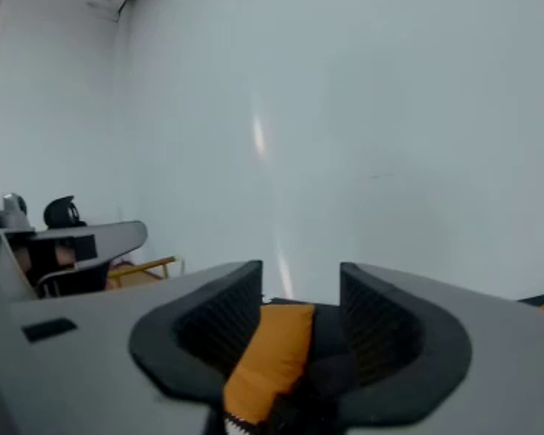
**Question:** Is the camera more than 20cm away from the spot at pixel (408, 262)?
**Answer:** Yes.

**Question:** In this picture, how far from the camera is the spot at pixel (324, 113) (centimetres)?
**Answer:** 55.3cm or so.

**Question:** quick q: the spot at pixel (267, 185) under 40cm from the cam?
**Answer:** No.

**Question:** By what amount is the spot at pixel (150, 75) deeper than the spot at pixel (310, 12) (centimetres)?
**Answer:** Roughly 58.3cm farther from the camera.

**Question:** For the spot at pixel (112, 22) and the spot at pixel (252, 107), which is farther from the camera?
**Answer:** The spot at pixel (112, 22) sits farther back.

